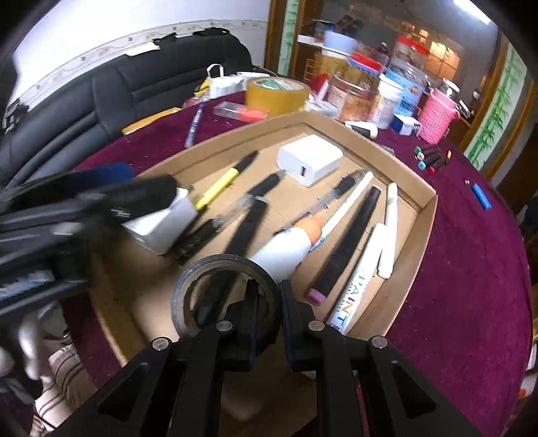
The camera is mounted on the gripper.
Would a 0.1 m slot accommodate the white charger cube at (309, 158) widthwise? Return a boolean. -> true
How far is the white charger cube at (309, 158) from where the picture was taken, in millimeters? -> 190 mm from the camera.
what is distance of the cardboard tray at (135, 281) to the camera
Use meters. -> Estimated at 0.134 m.
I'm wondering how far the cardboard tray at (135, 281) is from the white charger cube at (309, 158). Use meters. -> Best guess: 0.189 m.
